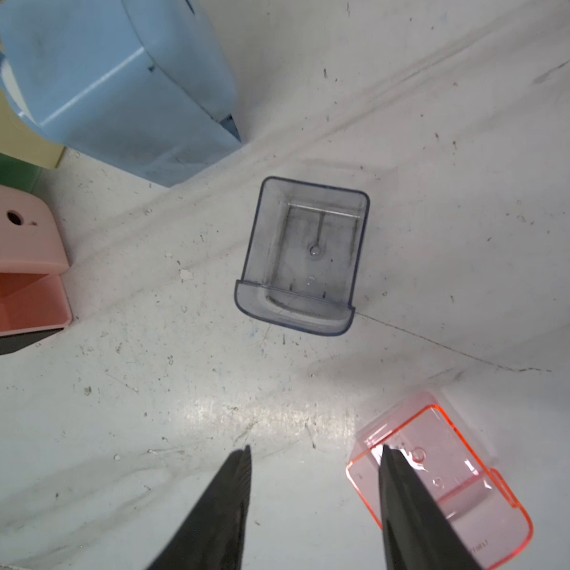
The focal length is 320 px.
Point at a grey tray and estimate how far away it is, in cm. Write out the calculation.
Location: (306, 247)
Edges: (248, 247), (357, 266)
Size in the image = √((357 - 248)² + (266 - 247)²) = 111 px
Real size ≈ 5.8 cm
Distance = focal length · real size / size in the image = 320 · 5.8 / 111 = 16.7 cm
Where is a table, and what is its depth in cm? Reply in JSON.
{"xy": [564, 247], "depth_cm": 14.8}
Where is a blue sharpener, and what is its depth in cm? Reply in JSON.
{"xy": [120, 83], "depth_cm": 10.8}
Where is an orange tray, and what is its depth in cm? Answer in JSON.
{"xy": [455, 469], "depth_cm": 15.9}
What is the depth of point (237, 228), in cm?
18.0
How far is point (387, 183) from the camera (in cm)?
16.4
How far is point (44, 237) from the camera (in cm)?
18.7
